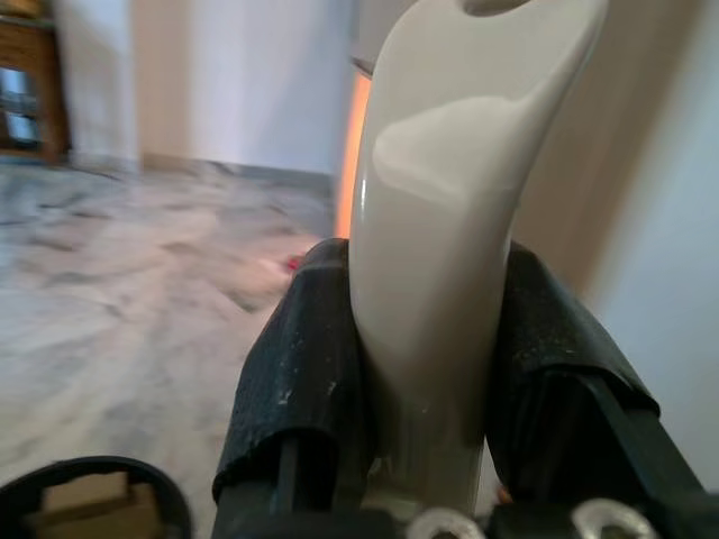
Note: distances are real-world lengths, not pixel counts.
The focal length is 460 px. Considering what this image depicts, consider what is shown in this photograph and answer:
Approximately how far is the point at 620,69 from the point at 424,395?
3.010 ft

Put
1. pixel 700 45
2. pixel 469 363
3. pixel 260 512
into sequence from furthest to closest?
1. pixel 700 45
2. pixel 260 512
3. pixel 469 363

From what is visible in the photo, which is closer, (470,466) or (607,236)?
(470,466)

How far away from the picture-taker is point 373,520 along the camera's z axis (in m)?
0.088

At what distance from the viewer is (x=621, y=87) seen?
796 mm

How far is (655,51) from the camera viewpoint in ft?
2.569

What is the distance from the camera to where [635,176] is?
0.852m

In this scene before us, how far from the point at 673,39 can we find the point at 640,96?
3.83 inches

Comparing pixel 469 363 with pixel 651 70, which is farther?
pixel 651 70

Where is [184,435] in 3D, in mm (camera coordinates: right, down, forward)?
(-393, 386, 1011)

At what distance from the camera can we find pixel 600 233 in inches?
35.26

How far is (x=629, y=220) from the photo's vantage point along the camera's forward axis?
0.883m

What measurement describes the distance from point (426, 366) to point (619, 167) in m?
0.932

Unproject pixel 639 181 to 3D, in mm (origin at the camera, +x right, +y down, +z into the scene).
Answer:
(526, -152, 857)

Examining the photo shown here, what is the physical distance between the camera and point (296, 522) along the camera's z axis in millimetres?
88

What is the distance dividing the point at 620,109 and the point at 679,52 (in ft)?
0.414

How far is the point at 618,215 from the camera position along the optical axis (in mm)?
882
